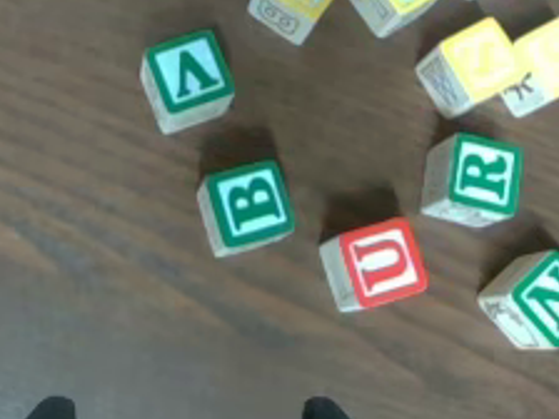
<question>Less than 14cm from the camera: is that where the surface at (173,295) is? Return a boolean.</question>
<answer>False</answer>
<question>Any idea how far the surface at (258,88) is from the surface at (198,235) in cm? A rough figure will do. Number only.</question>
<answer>7</answer>
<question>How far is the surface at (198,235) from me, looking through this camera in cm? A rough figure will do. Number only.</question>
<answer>35</answer>
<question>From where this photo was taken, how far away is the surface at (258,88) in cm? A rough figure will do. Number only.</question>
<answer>36</answer>
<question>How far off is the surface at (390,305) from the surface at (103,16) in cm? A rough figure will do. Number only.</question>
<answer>18</answer>
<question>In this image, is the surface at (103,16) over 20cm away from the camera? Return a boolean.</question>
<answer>True</answer>
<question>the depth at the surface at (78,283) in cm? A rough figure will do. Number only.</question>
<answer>33</answer>
